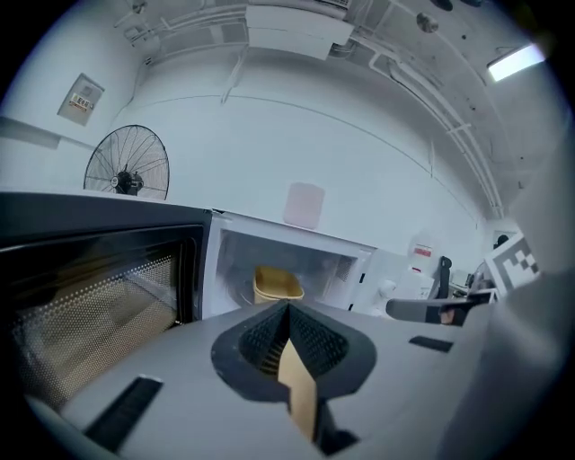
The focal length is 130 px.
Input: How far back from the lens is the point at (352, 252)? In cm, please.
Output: 28.2 centimetres
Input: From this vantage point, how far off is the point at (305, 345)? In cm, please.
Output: 8.2 centimetres
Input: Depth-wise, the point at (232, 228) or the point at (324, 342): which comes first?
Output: The point at (324, 342)
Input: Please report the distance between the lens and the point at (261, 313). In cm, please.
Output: 8.3 centimetres
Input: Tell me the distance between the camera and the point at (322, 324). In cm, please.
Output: 6.8 centimetres
